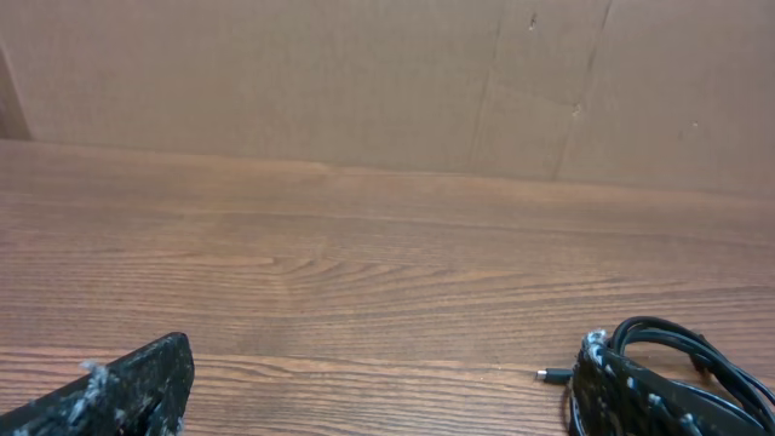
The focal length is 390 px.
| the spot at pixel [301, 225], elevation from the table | 0.0 inches |
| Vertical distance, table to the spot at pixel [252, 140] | 1.0 inches |
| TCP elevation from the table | 6.7 inches |
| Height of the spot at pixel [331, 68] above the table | 5.6 inches |
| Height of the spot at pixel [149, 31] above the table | 6.6 inches |
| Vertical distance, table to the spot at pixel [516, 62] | 6.8 inches |
